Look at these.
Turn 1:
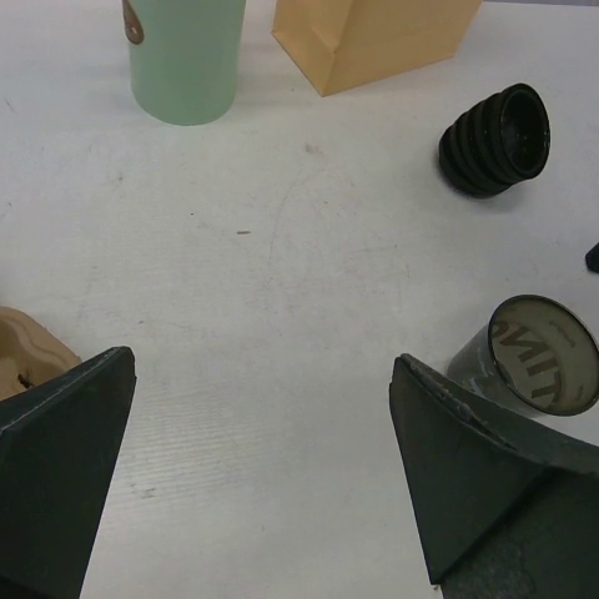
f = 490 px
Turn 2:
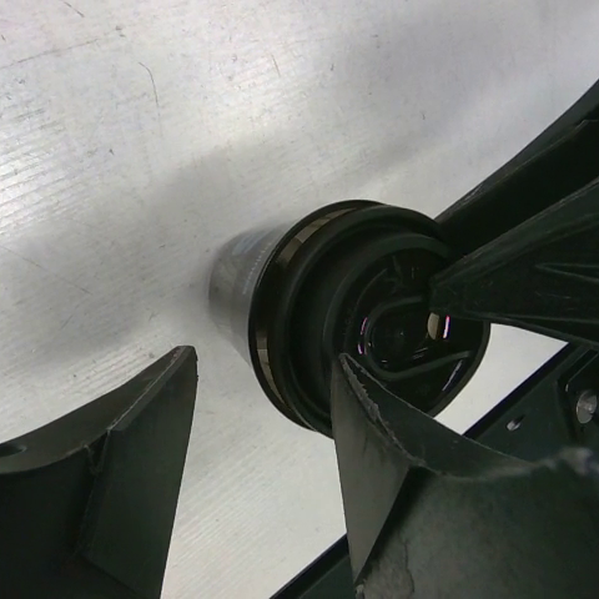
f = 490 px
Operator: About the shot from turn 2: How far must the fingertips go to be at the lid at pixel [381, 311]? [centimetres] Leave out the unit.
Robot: 4.4
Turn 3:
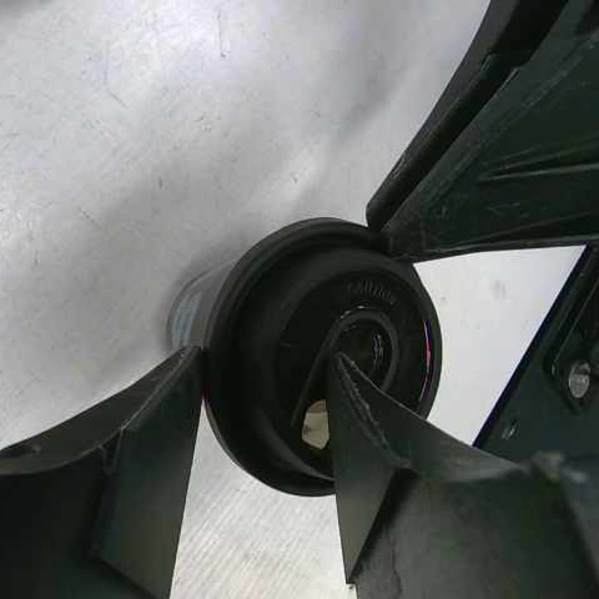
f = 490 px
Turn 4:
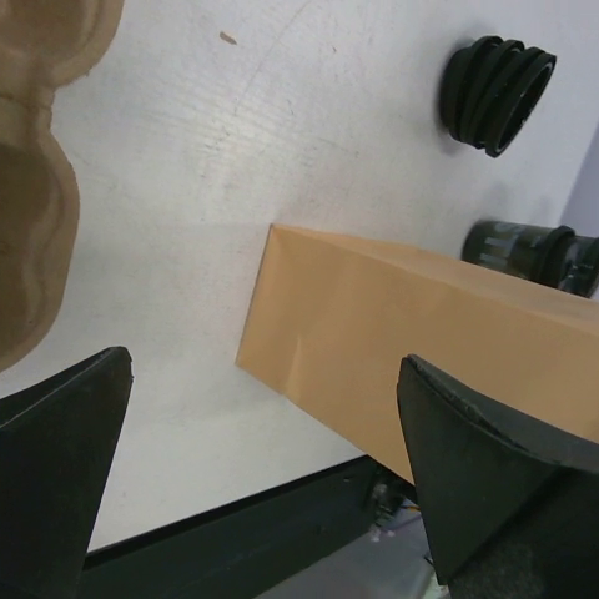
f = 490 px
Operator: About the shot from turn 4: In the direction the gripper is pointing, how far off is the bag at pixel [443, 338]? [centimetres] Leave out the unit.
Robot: 6.8
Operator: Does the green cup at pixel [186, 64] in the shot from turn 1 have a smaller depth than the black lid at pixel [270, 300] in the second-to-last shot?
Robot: no
